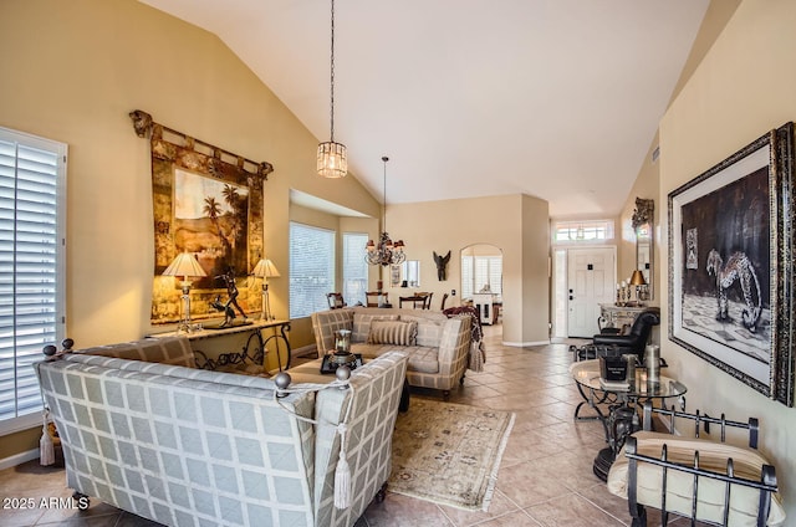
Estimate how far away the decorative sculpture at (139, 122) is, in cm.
366.2
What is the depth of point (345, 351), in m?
3.064
